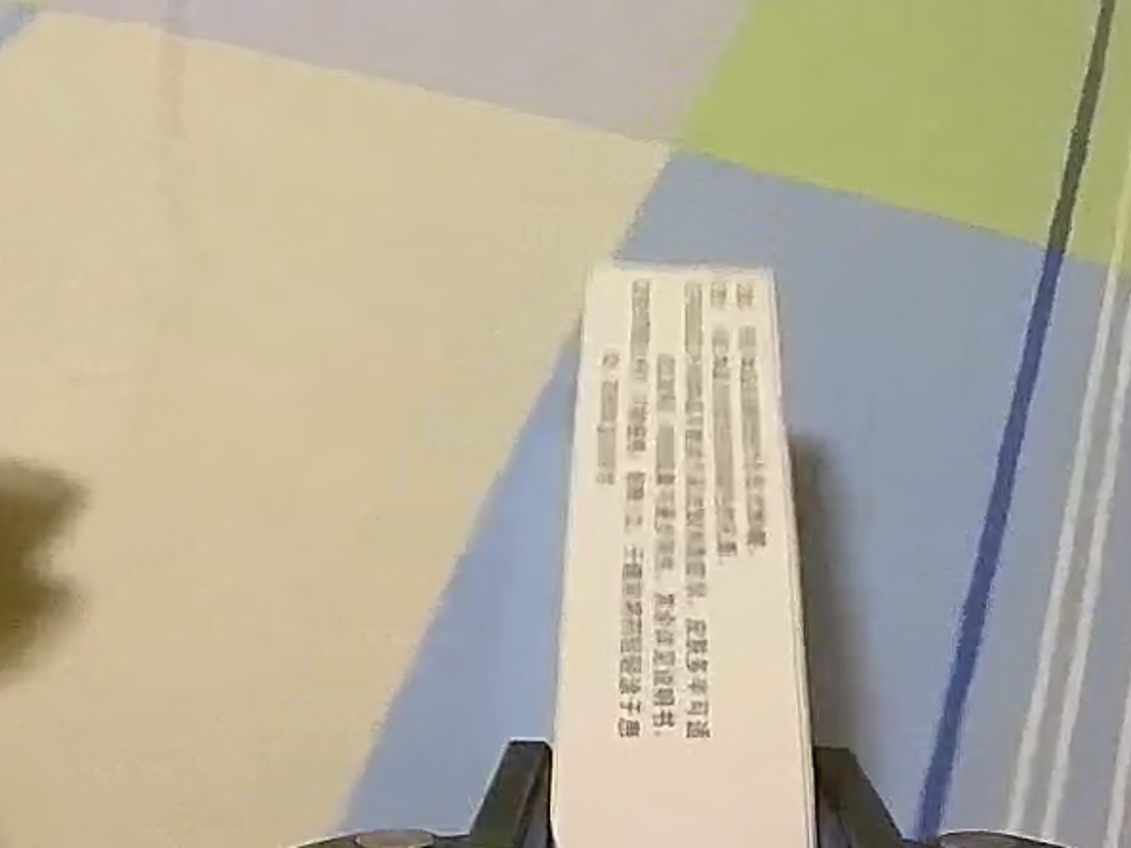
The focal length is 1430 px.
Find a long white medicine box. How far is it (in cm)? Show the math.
Location: (682, 570)
Endpoints: (555, 719), (810, 719)
Apparent size = 810 − 555 = 255 px
Real size ≈ 2.4 cm
Distance from the camera = focal length × real size / apparent size = 1430 × 2.4 / 255 = 13.5 cm
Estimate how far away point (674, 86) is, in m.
0.28
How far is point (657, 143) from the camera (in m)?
0.27
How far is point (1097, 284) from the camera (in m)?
0.26
